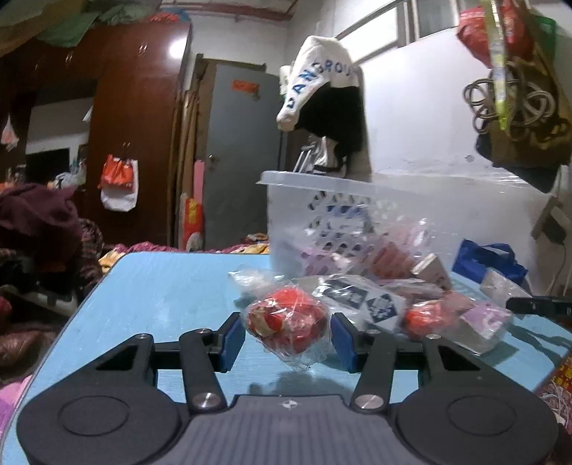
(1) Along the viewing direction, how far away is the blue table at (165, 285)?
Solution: approximately 281mm
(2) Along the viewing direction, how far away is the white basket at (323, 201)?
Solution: approximately 273mm
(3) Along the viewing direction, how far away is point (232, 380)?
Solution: approximately 155mm
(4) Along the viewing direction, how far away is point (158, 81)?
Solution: approximately 1938mm
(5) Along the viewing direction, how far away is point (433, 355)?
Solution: approximately 75mm
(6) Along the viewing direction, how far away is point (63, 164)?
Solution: approximately 1980mm
